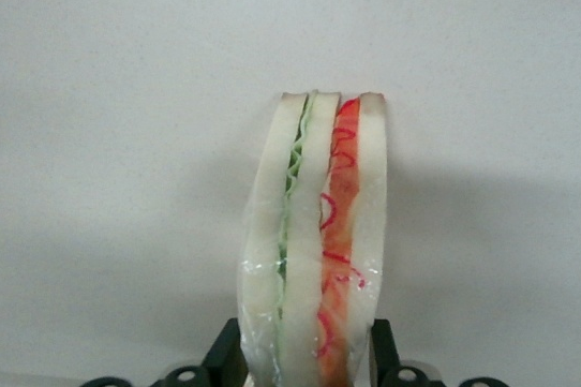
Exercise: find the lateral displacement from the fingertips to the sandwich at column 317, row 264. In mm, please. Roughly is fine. Right: 4 mm
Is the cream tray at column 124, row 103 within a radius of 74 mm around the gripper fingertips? No
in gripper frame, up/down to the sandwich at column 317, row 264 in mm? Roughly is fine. Up: 37 mm
